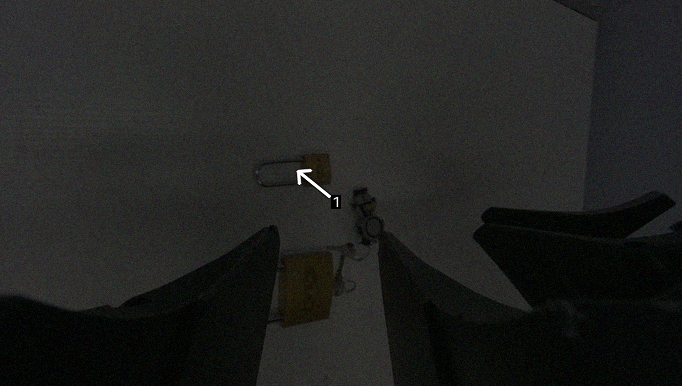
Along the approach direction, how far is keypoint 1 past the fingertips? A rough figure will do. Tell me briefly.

14 centimeters.

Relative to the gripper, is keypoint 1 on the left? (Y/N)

Y.

